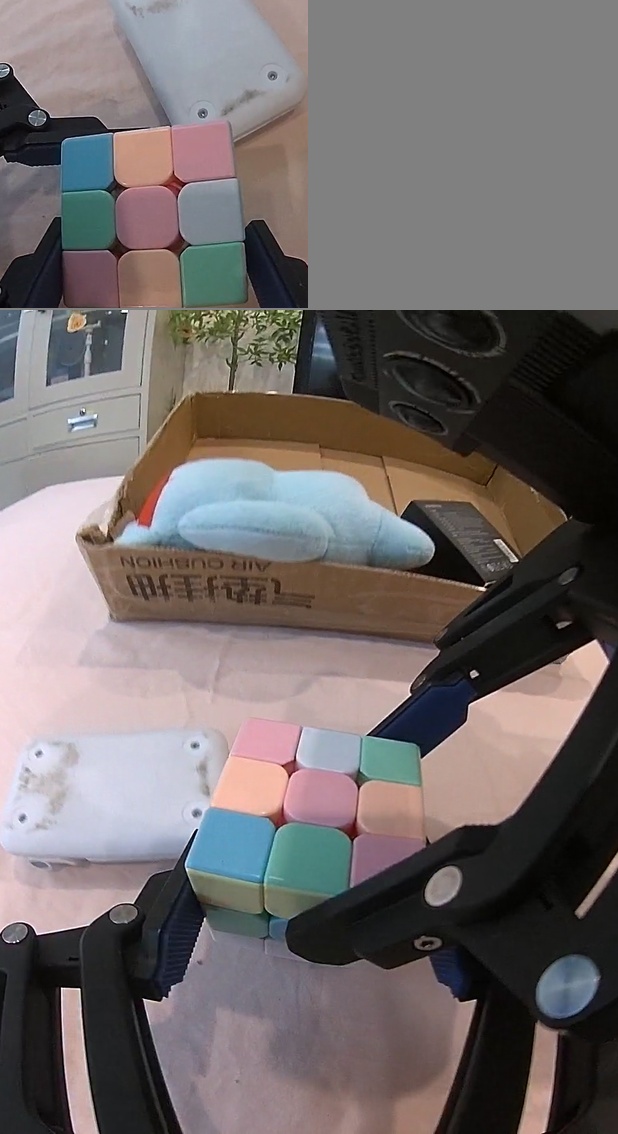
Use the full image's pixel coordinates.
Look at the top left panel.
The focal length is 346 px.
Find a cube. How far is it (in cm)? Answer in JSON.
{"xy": [154, 216], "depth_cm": 10.4}
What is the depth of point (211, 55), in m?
0.154
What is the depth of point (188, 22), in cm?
16.2
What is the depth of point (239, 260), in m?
0.097
